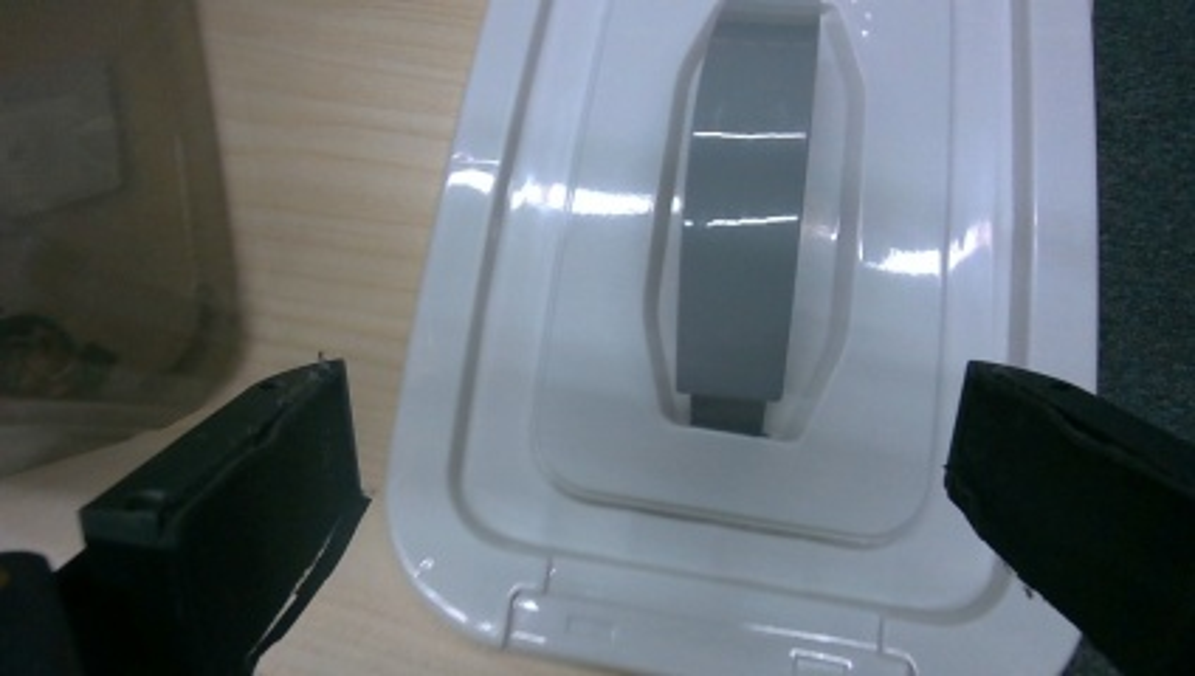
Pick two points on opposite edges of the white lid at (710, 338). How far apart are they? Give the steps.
Actual span ~ 17.1 cm
Edge pixels: (412, 338), (1094, 338)
Span in pixels = 1094 - 412 = 682 px
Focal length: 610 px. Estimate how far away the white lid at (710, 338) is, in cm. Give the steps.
Distance from the camera = focal length * actual span / span in pixels = 610 * 17.1 / 682 = 15.3 cm
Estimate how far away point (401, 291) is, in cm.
17.4
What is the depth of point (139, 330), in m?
0.167
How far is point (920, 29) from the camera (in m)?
0.177
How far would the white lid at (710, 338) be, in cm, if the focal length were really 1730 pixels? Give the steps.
Distance from the camera = focal length * actual span / span in pixels = 1730 * 17.1 / 682 = 43.4 cm
